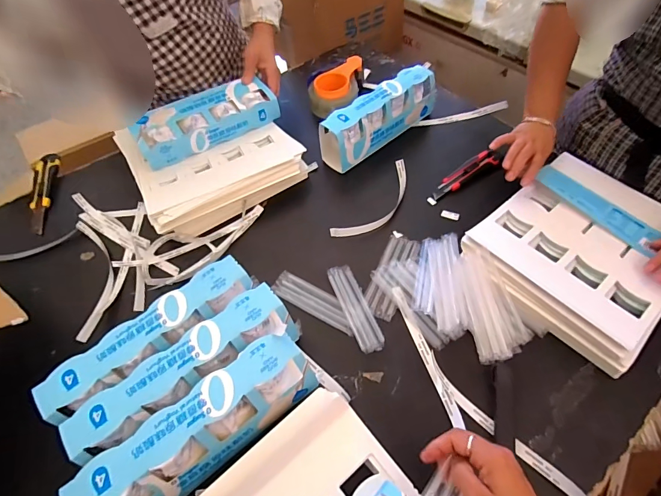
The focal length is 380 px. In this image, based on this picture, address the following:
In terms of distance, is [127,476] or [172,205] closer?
[127,476]

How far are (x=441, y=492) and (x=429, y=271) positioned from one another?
30.2 cm

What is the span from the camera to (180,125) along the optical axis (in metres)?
0.731

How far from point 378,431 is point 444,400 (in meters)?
0.097

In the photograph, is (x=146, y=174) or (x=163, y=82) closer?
(x=146, y=174)

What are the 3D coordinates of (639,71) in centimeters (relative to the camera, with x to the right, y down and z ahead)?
(47.8, -27.2, 55.9)

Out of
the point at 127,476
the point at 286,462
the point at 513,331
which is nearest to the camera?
the point at 127,476

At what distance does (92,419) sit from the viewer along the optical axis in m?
0.437

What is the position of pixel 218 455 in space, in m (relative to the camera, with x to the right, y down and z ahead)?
(-0.130, 0.244, 0.460)

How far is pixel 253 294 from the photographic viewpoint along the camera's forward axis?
51.3cm

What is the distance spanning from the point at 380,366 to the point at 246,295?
0.211 meters

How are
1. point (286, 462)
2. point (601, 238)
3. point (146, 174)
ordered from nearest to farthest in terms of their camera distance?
point (286, 462) → point (601, 238) → point (146, 174)

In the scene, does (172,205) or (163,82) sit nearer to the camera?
(172,205)

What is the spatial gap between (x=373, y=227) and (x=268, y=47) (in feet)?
1.458

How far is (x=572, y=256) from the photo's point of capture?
1.915 ft

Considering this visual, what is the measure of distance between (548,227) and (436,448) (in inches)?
16.49

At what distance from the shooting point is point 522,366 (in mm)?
512

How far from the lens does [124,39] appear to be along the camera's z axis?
2.777 ft

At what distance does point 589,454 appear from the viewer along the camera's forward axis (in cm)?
44.5

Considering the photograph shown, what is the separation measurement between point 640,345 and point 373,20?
104.1cm

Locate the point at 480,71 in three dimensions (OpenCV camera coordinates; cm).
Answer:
(45.1, -52.6, 111.7)

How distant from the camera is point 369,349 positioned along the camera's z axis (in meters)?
0.538

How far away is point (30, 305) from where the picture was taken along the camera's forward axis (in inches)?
25.52
